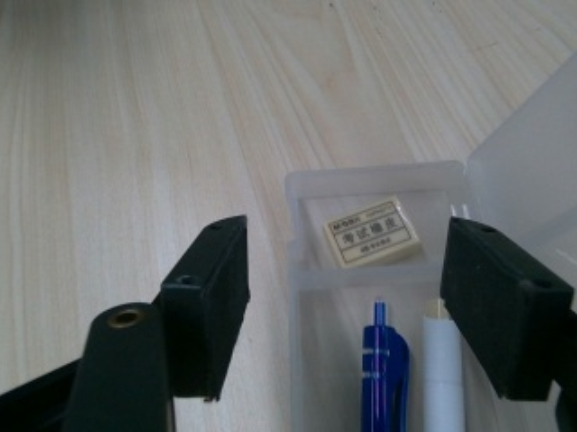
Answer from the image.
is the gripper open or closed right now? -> open
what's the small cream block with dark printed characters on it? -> It's an eraser.
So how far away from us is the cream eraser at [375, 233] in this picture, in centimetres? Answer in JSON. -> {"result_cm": 14.9}
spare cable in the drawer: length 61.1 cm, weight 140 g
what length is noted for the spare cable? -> The spare cable is noted as 61.1 cm long.
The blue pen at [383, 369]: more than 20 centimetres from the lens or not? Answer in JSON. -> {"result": false}
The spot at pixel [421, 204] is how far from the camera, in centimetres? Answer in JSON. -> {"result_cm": 16.8}
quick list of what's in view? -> A clear plastic case holding an eraser, a blue pen and a white stick-like item, on a light wood-grain surface, plus the black gripper fingers.
